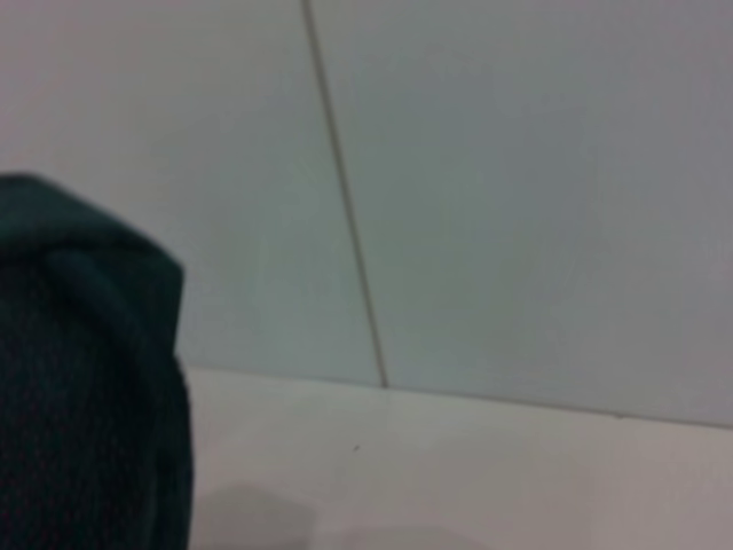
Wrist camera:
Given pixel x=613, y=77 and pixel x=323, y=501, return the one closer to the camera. Pixel x=613, y=77.
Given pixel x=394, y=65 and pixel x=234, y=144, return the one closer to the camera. Pixel x=394, y=65.
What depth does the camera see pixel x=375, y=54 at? About 409mm.
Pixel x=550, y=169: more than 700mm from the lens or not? Nope.
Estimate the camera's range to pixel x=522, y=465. About 421mm.
